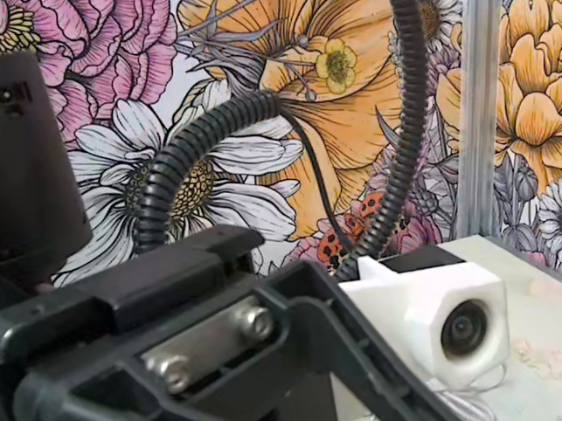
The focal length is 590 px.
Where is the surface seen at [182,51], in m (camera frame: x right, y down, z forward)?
(-0.102, -0.168, 0.726)

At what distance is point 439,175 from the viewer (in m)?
0.892

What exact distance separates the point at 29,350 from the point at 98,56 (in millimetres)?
614

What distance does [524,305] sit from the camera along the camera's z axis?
0.661 metres

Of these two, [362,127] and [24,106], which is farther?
[362,127]

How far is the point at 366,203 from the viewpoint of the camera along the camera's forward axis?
860 mm

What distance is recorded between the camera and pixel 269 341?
0.136 meters

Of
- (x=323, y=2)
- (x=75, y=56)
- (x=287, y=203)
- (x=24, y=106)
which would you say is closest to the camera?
(x=24, y=106)

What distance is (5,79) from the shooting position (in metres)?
0.185

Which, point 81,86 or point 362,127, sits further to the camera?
point 362,127

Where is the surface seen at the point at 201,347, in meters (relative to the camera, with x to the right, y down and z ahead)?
(-0.015, 0.027, 0.129)

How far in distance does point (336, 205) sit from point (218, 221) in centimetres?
16.5

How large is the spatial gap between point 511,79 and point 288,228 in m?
0.380

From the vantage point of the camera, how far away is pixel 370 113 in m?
0.822

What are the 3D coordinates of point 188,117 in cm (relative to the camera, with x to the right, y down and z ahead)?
(-9.9, -10.1, 74.7)

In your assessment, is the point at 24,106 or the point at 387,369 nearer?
the point at 387,369

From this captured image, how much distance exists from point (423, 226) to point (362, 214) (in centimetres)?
11.7

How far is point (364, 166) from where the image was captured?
84.3 cm

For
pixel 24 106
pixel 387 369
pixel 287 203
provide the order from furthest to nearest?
pixel 287 203, pixel 24 106, pixel 387 369

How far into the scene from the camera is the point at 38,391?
0.380 feet

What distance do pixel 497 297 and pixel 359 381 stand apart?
9.3 centimetres

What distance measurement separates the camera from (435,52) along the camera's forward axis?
83.3 cm

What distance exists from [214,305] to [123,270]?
0.027 m
